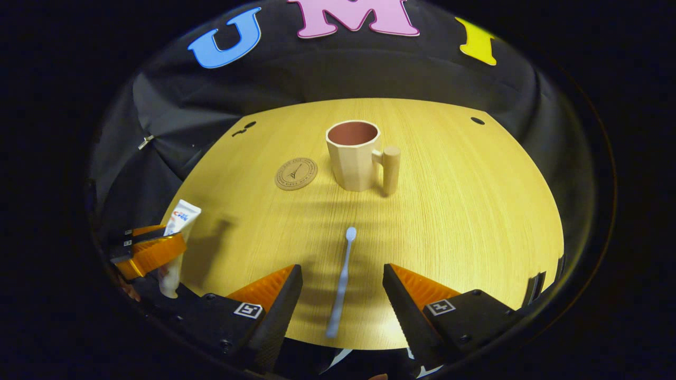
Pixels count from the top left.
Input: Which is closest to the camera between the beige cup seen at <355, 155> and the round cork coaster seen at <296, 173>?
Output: I'd say the beige cup.
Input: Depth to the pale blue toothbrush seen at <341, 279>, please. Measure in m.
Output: Maybe 0.196m.
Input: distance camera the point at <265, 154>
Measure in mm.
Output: That's 391mm.
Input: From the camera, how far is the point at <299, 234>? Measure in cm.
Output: The point at <299, 234> sits about 24.8cm away.
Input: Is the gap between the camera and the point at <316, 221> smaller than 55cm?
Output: yes
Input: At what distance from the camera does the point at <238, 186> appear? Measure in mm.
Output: Depth: 341mm.
